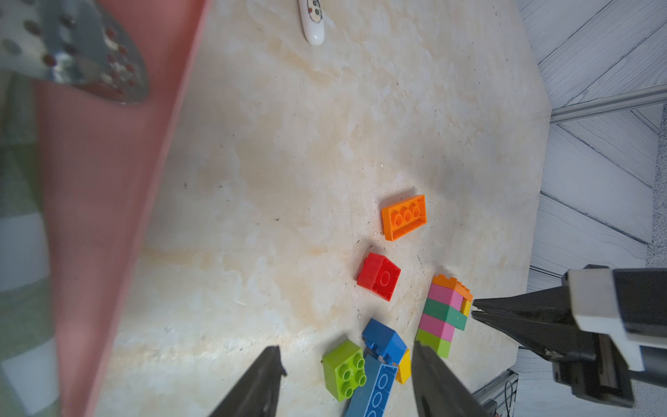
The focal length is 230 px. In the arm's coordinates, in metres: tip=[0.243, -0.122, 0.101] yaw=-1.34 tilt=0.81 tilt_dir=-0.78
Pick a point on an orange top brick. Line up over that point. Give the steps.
Orange top brick: at (404, 216)
Going straight down, the gripper lands at: (256, 291)
Offset right in the picture ≈ 0.150 m
Offset up in the picture ≈ 0.044 m
Picture right, in the arm's axes = (cos(yaw), sin(yaw)) = (cos(-1.34), sin(-1.34)) = (0.229, -0.973)
Picture up, in the arm's axes = (-sin(yaw), cos(yaw)) = (0.973, 0.229)
Move = offset right × picture right + offset up × picture up = 0.150 × (0.229, -0.973) + 0.044 × (0.973, 0.229) = (0.077, -0.136) m
Target = tip + move = (0.243, -0.122) + (0.077, -0.136) = (0.320, -0.258) m
Distance to move = √(0.077² + (-0.136)²) = 0.156 m
Lined up to begin with (within 0.02 m)? 0.156 ≥ 0.02, so no
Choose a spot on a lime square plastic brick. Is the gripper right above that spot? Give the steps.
Lime square plastic brick: at (344, 362)
Going straight down, the gripper lands at: (256, 291)
Offset right in the picture ≈ 0.064 m
Offset up in the picture ≈ -0.067 m
Picture right, in the arm's axes = (cos(yaw), sin(yaw)) = (cos(-1.34), sin(-1.34)) = (0.229, -0.973)
Picture up, in the arm's axes = (-sin(yaw), cos(yaw)) = (0.973, 0.229)
Move = offset right × picture right + offset up × picture up = 0.064 × (0.229, -0.973) + (-0.067) × (0.973, 0.229) = (-0.051, -0.078) m
Target = tip + move = (0.243, -0.122) + (-0.051, -0.078) = (0.192, -0.200) m
Distance to move = √((-0.051)² + (-0.078)²) = 0.093 m
Lined up (within 0.02 m)? 0.093 ≥ 0.02, so no
